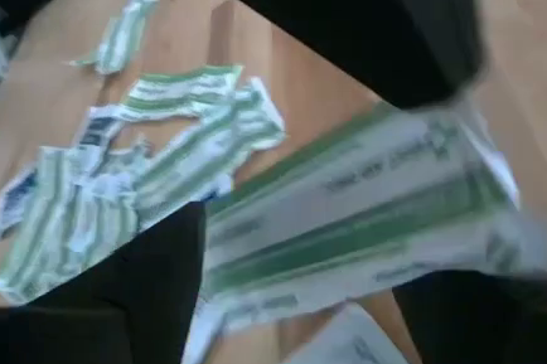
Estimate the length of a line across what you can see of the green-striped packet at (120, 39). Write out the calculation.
Physical size ~ 7.2 cm
Edge pixels: (95, 67), (156, 0)
Apparent size = sqrt((156 - 95)**2 + (67 - 0)**2) = 91 px
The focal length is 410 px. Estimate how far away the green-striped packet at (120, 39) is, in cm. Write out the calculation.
Distance from the camera = focal length * physical size / apparent size = 410 * 7.2 / 91 = 32.4 cm
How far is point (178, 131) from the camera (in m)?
0.216
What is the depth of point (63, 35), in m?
0.414
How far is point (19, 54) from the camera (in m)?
0.474
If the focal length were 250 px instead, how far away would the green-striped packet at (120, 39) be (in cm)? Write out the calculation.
Distance from the camera = focal length * physical size / apparent size = 250 * 7.2 / 91 = 19.8 cm
